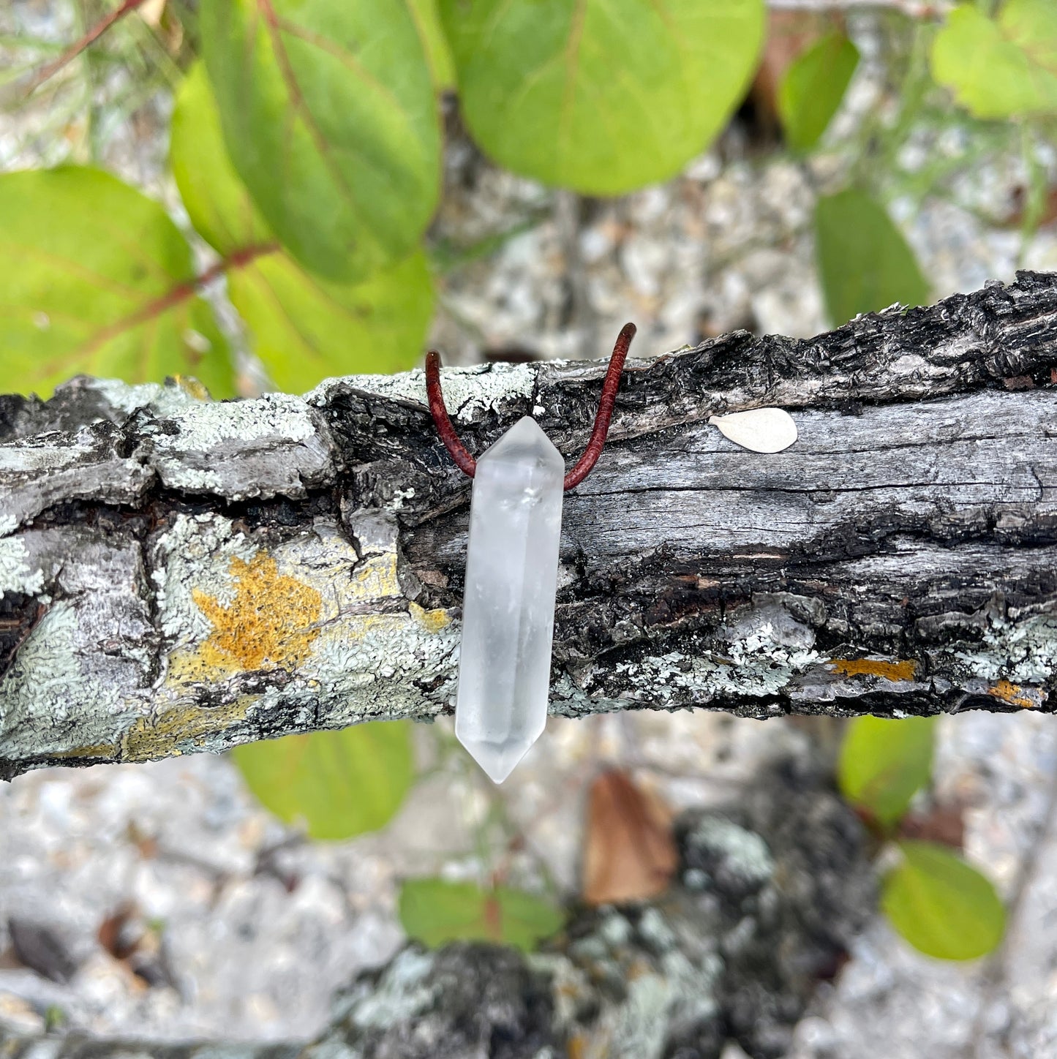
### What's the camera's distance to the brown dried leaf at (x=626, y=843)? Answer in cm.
~30.4 cm.

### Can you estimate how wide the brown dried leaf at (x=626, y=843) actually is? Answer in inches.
~0.8 in.

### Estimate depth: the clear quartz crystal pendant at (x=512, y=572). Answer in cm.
~13.8 cm.

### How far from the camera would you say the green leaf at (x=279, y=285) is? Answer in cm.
~23.0 cm.

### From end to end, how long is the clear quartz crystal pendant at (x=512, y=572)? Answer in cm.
~5.3 cm.

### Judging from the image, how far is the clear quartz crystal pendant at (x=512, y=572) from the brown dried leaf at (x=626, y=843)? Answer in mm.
~182 mm.

